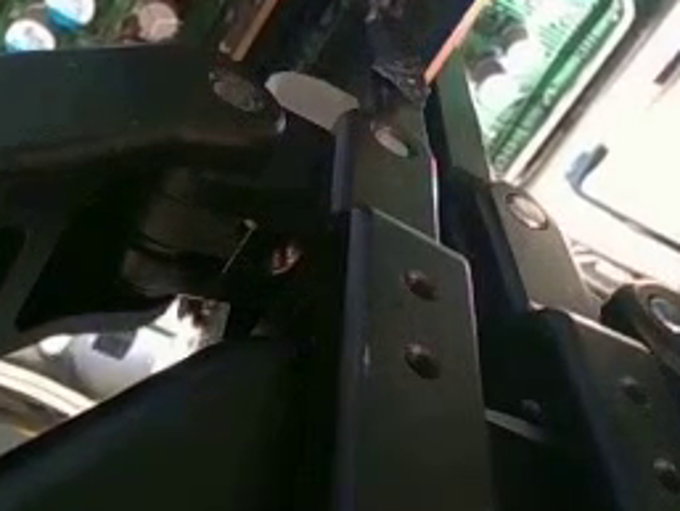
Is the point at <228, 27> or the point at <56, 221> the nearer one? The point at <56, 221>
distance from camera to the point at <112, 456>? About 7.3 centimetres
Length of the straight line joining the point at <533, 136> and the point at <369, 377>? About 11.2 centimetres
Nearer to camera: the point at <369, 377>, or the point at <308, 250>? The point at <369, 377>
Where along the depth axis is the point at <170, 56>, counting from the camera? About 11.1 centimetres
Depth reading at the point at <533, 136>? About 18.3 centimetres
